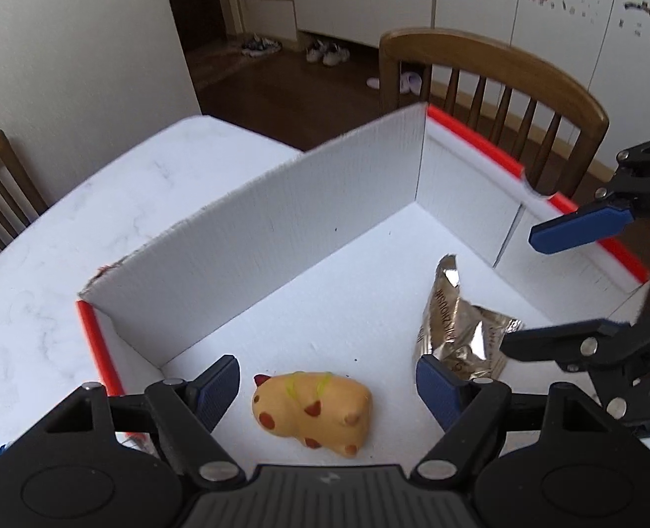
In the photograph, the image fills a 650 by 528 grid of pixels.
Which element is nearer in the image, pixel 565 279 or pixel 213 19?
pixel 565 279

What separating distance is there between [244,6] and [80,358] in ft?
9.508

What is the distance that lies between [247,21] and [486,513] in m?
3.098

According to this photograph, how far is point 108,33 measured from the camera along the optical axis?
76.4cm

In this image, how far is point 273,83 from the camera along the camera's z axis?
6.788 feet

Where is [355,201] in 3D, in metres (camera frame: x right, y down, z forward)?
(0.024, -0.049, 0.289)

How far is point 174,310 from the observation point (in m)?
0.237

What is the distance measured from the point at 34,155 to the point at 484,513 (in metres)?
1.182

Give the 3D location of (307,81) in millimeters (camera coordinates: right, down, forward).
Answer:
(-109, -1093, 2041)

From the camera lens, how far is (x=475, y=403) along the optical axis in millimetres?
86

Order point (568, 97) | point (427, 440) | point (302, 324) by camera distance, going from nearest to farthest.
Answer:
point (427, 440) → point (302, 324) → point (568, 97)

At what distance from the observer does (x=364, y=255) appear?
314 mm

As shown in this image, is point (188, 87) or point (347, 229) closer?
point (347, 229)

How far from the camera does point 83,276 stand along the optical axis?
1.070 feet

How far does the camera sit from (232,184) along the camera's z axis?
0.384 meters

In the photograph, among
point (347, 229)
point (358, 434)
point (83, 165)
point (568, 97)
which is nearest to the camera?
point (358, 434)

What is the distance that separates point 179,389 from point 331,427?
12.1 cm

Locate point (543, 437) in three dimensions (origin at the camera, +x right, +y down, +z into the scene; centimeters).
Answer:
(4.7, 3.7, 6.4)

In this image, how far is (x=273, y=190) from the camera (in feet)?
0.757

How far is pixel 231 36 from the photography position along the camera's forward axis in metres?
2.509

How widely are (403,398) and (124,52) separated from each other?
1132mm

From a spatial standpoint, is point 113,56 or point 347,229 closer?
point 347,229

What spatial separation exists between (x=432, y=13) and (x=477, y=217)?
68.50 inches
